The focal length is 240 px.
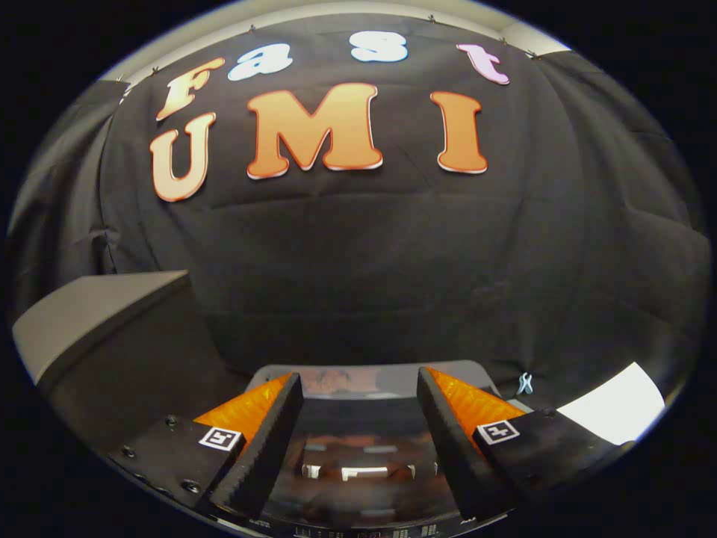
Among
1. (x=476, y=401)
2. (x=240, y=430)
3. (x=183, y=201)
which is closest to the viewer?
(x=240, y=430)

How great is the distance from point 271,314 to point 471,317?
63.7cm

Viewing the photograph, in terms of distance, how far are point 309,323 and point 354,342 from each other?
0.16 m

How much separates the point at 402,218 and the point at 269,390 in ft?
1.89

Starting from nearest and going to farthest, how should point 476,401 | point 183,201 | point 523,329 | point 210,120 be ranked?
point 476,401 < point 210,120 < point 183,201 < point 523,329

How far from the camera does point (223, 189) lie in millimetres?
585

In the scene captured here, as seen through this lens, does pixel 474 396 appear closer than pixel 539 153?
Yes

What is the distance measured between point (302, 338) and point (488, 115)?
1.00 meters

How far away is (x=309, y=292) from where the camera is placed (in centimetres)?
68.1

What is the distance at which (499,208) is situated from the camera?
591 mm

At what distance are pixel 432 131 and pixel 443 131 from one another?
3.3cm

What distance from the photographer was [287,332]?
2.379 feet

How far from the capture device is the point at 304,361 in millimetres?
760

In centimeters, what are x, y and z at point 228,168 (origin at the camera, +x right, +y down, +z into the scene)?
(-37.3, -33.6, 56.1)

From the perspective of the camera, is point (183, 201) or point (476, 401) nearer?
point (476, 401)

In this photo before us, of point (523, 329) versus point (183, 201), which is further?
point (523, 329)

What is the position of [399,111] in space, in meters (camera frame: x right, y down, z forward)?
(0.113, -0.493, 0.509)

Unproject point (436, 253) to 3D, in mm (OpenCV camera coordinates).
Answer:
(216, -49, 641)

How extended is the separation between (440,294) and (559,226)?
515 millimetres

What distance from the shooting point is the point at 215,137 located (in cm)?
51.9

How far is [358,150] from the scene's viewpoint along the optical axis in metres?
0.55

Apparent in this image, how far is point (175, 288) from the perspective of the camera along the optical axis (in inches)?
8.68

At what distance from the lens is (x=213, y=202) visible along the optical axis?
60.0cm
